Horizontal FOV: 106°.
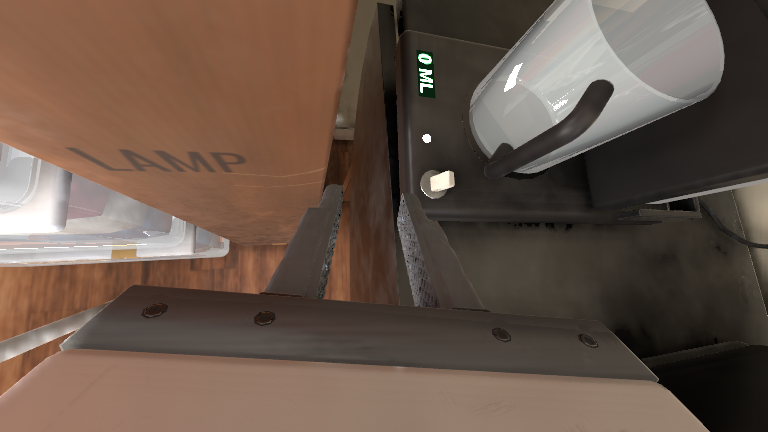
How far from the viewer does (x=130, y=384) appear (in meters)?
0.050

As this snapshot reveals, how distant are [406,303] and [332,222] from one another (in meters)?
0.189

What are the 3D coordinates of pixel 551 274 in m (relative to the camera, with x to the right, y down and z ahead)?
(0.188, 0.066, 0.327)

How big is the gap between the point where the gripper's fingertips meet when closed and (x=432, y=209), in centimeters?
8.1

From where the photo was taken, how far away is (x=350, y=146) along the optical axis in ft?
4.309

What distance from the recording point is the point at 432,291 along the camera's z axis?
108mm

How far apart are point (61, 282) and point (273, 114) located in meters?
1.270

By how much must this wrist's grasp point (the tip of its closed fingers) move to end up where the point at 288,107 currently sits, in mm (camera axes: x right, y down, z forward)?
(-61, -72, 7)

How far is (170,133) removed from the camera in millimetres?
241

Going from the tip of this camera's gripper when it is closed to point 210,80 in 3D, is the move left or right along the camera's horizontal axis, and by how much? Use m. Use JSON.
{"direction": "left", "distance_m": 0.098}

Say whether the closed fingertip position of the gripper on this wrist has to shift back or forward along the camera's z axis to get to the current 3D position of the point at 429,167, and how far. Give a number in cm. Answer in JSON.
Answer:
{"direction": "forward", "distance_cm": 6.6}

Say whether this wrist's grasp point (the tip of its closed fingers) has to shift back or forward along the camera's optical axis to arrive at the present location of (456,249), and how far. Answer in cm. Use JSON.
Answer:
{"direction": "forward", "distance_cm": 9.6}

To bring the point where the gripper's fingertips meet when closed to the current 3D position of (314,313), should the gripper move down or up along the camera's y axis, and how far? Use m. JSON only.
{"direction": "down", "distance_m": 0.032}

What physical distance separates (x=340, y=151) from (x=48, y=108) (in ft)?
3.679

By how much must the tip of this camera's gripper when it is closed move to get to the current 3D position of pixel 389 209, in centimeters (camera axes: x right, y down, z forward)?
(1.6, 0.1, 12.2)

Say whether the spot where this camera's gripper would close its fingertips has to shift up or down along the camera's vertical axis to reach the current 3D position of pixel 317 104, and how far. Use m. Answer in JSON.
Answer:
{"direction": "up", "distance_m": 0.074}

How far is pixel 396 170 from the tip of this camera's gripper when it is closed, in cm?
13.2

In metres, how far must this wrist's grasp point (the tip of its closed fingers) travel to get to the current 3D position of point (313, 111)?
0.085

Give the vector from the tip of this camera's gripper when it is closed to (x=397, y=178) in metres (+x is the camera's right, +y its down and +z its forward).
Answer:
(0.025, -0.034, 0.121)

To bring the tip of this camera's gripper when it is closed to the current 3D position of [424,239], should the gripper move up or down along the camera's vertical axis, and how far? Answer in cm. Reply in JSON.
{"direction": "down", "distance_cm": 1.9}
